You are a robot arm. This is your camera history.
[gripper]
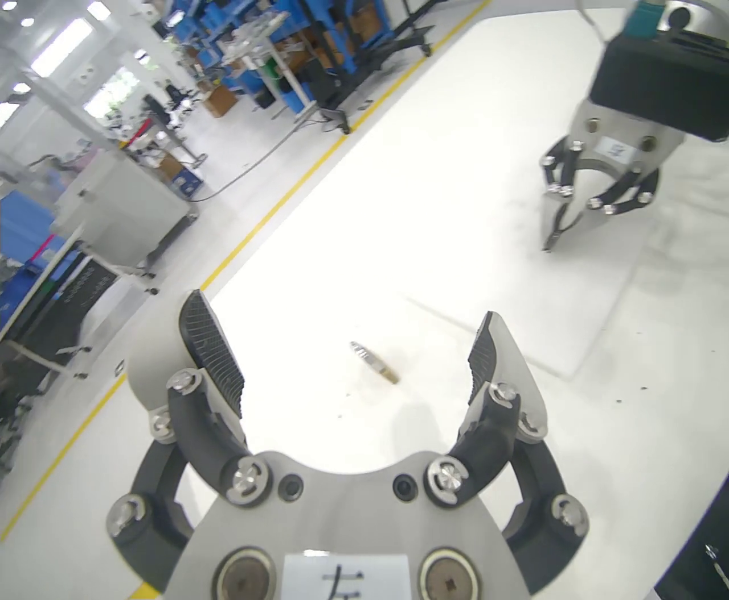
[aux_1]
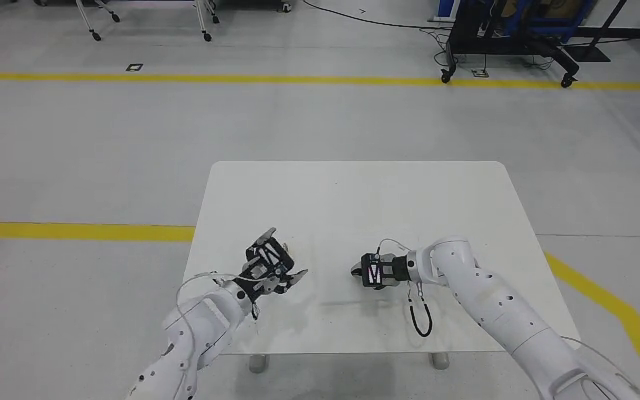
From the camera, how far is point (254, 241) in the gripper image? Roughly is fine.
About 82 in

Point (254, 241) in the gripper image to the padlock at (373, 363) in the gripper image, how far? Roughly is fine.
About 80 in

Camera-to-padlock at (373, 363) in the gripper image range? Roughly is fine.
About 11 in

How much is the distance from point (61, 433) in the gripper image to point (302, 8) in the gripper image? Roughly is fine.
About 159 in

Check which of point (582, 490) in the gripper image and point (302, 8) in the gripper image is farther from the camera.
Point (302, 8) in the gripper image

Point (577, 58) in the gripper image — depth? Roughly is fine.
About 15 in

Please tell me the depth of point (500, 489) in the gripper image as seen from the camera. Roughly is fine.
About 8 in

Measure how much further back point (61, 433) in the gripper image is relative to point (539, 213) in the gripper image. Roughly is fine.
About 76 in

